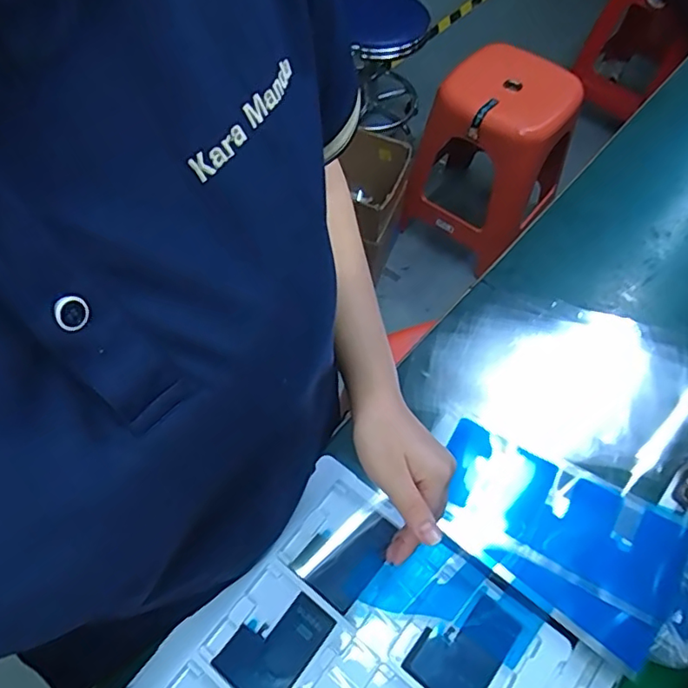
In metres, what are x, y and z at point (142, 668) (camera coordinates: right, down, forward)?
(-0.170, 0.274, 0.471)

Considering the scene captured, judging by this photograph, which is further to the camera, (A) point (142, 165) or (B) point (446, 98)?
(B) point (446, 98)

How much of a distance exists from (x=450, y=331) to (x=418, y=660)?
13.61 inches

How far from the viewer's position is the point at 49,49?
137mm

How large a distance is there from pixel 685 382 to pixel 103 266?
2.060ft

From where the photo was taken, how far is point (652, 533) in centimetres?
49.7

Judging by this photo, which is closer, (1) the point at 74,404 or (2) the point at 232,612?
(1) the point at 74,404

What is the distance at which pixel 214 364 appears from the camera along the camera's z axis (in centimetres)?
23.0

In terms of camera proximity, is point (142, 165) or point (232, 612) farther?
point (232, 612)

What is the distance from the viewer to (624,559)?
491 millimetres

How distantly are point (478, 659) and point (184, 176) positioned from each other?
0.461 m

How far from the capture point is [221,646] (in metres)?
0.485

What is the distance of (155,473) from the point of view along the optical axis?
0.754 feet

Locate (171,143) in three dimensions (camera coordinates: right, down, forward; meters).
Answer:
(-0.061, -0.071, 0.198)

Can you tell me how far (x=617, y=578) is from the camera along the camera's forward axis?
48.2cm

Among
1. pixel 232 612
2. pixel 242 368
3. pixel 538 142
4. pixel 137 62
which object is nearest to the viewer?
pixel 137 62

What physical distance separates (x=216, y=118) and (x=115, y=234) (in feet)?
0.190

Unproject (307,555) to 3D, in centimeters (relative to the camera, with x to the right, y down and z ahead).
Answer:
(-3.4, 19.9, 52.4)

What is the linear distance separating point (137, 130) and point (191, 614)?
43.4 cm

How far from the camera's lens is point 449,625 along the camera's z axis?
485 mm

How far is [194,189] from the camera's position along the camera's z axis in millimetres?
207

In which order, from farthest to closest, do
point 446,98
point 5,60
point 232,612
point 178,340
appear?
point 446,98 > point 232,612 > point 178,340 > point 5,60

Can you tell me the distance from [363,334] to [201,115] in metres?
0.254
